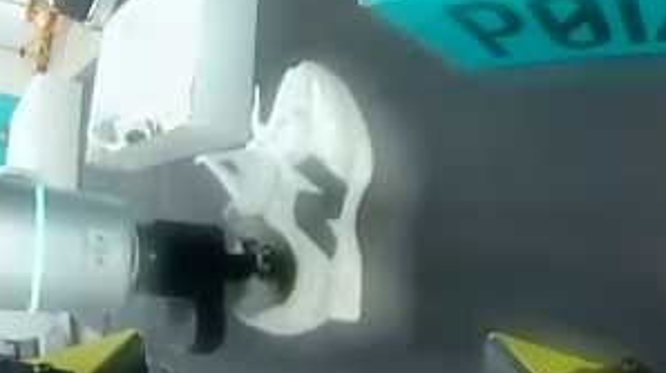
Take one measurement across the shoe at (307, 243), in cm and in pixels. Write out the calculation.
Actual span ≈ 22.9 cm
Endpoints: (273, 105), (326, 320)
Apparent span = √((326 − 273)² + (320 − 105)²) = 221 px
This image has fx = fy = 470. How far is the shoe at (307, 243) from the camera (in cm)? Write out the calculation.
Depth = focal length × actual span ÷ apparent span = 470 × 22.9 ÷ 221 = 48.7 cm
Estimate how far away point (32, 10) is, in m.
4.083
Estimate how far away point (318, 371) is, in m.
0.504
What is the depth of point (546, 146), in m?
0.366
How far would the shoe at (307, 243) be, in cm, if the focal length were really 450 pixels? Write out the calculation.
Depth = focal length × actual span ÷ apparent span = 450 × 22.9 ÷ 221 = 46.6 cm
